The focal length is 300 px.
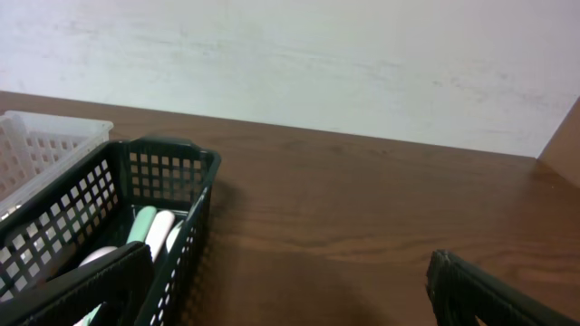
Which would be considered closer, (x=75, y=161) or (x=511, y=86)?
(x=75, y=161)

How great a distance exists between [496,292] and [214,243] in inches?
11.60

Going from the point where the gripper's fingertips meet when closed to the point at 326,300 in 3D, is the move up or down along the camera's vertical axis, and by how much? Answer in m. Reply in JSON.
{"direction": "down", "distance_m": 0.098}

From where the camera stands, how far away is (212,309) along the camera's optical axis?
25.9 cm

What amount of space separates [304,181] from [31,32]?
0.58 m

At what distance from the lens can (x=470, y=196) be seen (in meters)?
0.47

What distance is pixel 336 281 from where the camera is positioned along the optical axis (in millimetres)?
301

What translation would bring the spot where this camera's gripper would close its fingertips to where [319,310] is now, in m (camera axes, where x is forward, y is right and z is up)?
(0.176, 0.030, -0.103)

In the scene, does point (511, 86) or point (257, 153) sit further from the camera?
point (511, 86)

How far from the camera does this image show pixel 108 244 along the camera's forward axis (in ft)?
0.98

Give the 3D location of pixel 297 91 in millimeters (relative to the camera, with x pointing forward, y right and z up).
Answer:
(590, 21, 140)

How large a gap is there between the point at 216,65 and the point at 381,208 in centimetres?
39.8

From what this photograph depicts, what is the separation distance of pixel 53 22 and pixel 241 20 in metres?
0.34

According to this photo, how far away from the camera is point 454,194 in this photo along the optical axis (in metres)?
0.47

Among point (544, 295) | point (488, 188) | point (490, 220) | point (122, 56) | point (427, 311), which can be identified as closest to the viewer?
point (427, 311)

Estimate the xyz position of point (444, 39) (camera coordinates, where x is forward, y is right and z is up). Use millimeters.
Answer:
(532, 287, 223)

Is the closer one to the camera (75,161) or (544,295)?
(75,161)

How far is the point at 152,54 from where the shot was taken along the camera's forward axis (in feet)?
1.82

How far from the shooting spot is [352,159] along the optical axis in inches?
21.02

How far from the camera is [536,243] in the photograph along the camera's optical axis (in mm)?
391

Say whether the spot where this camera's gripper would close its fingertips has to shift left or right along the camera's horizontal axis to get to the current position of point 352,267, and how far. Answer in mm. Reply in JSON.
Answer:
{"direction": "right", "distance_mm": 72}

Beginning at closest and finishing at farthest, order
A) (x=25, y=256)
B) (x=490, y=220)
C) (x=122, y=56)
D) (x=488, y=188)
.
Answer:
(x=25, y=256) < (x=490, y=220) < (x=488, y=188) < (x=122, y=56)

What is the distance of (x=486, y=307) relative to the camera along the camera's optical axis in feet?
0.23

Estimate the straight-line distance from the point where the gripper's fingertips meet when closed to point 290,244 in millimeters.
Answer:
250

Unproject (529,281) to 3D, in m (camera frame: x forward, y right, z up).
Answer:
(0.331, 0.276, -0.136)

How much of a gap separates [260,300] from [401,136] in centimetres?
48.9

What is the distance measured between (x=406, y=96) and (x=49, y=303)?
0.62 m
